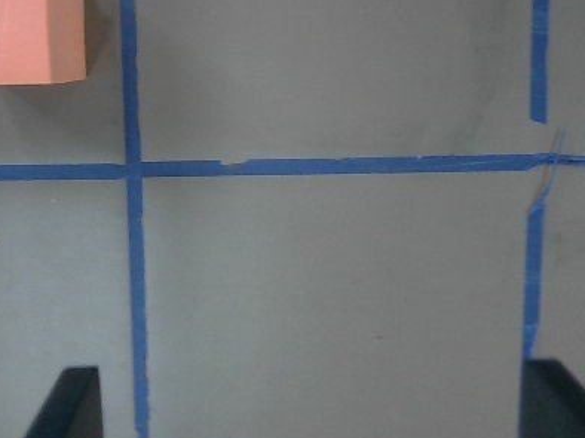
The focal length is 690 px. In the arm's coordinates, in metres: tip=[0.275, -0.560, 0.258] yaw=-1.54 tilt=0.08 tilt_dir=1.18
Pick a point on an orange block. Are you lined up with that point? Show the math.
Orange block: at (12, 17)
Spot straight below the gripper: (307, 195)
Error right in the image: about -0.152 m
Error up in the image: about 0.106 m
Image right, in the arm's axes = (cos(yaw), sin(yaw)) = (cos(-1.54), sin(-1.54)) = (0.031, -1.000)
Image up, in the arm's axes = (-sin(yaw), cos(yaw)) = (1.000, 0.031)
Move = error right * image right + error up * image up = -0.152 * (0.031, -1.000) + 0.106 * (1.000, 0.031) = (0.101, 0.155) m
Target = tip + move = (0.275, -0.560) + (0.101, 0.155) = (0.376, -0.405) m
Distance to move = sqrt(0.101^2 + 0.155^2) = 0.185 m
Lined up (within 0.02 m)? 0.185 >= 0.02, so no
